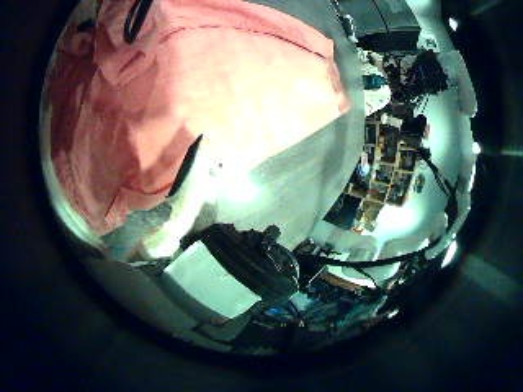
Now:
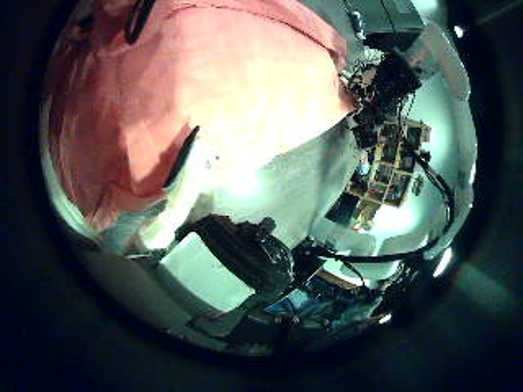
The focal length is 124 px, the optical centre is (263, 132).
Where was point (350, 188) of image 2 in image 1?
[351, 190]
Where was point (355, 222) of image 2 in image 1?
[358, 224]
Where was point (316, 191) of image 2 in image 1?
[314, 194]
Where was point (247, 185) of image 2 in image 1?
[247, 189]
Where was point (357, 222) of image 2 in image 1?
[359, 224]
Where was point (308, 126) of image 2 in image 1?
[302, 131]
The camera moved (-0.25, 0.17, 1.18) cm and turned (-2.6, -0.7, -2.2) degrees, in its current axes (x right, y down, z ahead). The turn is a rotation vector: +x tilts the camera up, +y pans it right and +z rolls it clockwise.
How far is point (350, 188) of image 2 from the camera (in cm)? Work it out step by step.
Match in image 1: (351, 190)
Lens distortion: too large to triangulate
Depth: about 200.3 cm
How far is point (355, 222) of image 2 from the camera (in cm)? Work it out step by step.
Match in image 1: (358, 224)
Lens distortion: too large to triangulate
Depth: about 169.8 cm
